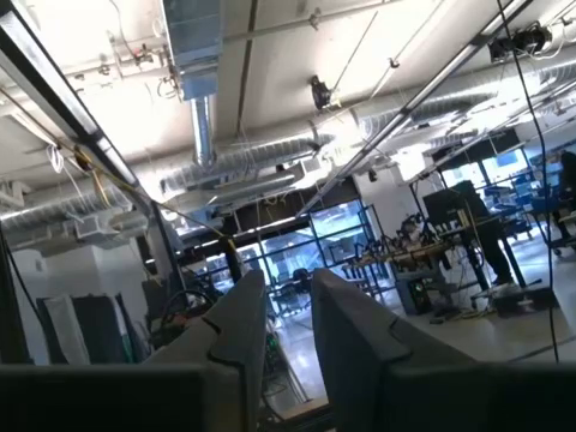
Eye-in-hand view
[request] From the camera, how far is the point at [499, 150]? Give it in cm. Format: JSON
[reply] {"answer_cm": 549.6}
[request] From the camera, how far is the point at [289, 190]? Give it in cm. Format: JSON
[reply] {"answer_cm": 557.6}
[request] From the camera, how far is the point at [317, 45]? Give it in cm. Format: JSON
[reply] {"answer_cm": 347.9}
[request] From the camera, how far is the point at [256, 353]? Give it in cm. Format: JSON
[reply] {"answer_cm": 7.4}
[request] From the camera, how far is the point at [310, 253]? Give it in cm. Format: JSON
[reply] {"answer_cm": 532.1}
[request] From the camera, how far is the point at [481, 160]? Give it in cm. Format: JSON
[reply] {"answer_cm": 548.1}
